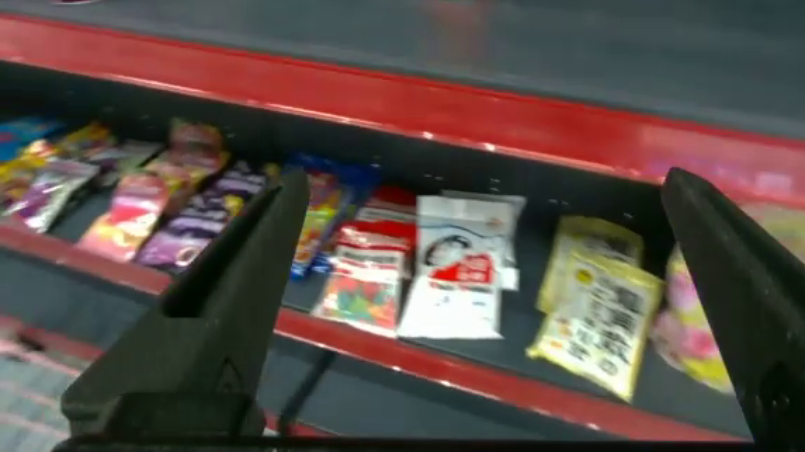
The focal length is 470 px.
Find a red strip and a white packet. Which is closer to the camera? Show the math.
Red strip: pixel (616, 142), depth ~ 28.4 cm
White packet: pixel (464, 225), depth ~ 70.5 cm
Depths: 28.4 < 70.5
Closer: red strip
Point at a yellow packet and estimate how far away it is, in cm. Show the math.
Location: (594, 330)
Edges: (562, 303), (645, 340)
Size in pixels = sqrt((645 - 562)**2 + (340 - 303)**2) = 91 px
True size ~ 11.5 cm
Distance = focal length * true size / size in pixels = 470 * 11.5 / 91 = 59.4 cm
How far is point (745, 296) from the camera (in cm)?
9.1
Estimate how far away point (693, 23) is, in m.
0.38
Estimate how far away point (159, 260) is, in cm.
71.7
